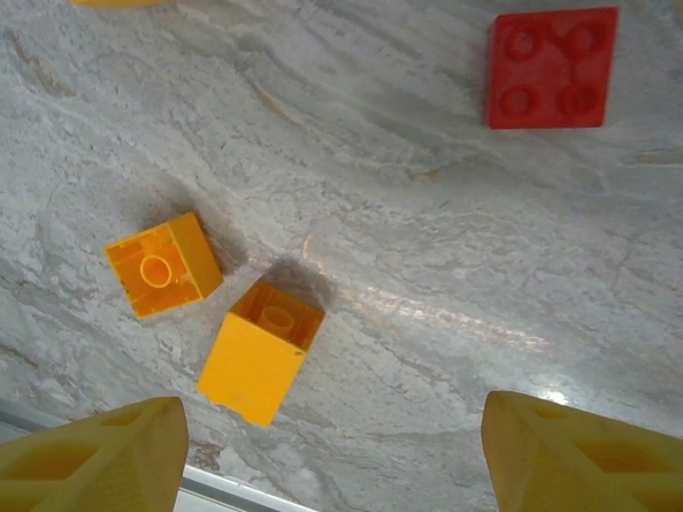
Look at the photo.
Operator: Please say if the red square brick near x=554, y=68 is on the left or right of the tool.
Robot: right
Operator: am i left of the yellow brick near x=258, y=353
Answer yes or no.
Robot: no
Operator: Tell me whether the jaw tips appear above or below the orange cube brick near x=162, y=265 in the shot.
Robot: below
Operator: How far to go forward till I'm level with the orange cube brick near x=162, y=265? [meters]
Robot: 0.083 meters
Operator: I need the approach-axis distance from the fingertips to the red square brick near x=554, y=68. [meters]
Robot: 0.066 meters
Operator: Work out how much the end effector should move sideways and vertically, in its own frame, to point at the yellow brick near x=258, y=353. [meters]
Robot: 0.026 meters to the left and 0.030 meters down
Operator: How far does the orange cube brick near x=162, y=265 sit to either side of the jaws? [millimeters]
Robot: 65 millimeters to the left
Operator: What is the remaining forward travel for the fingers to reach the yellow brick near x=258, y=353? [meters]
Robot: 0.059 meters
